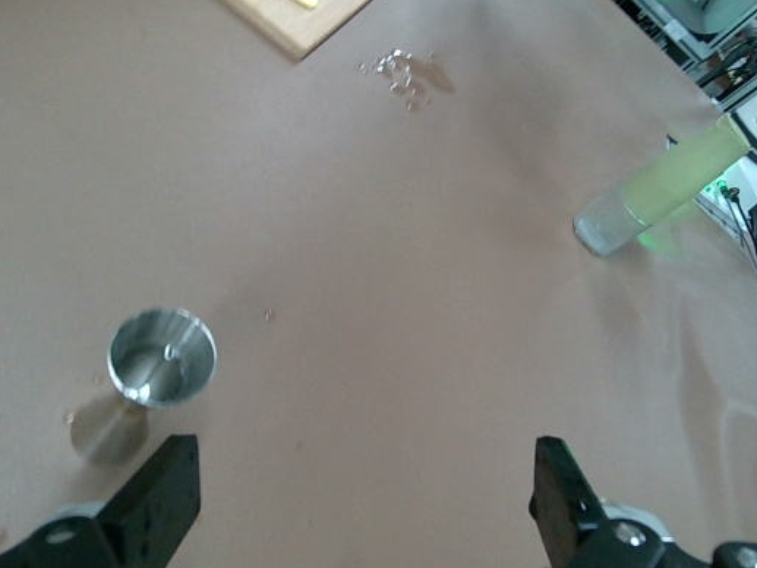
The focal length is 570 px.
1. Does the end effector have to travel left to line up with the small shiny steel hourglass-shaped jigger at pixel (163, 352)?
yes
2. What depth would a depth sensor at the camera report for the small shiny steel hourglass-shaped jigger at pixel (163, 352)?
10.9 inches
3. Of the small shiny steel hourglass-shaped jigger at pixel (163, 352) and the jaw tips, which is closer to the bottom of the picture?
the jaw tips
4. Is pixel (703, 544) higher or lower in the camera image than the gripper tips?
lower
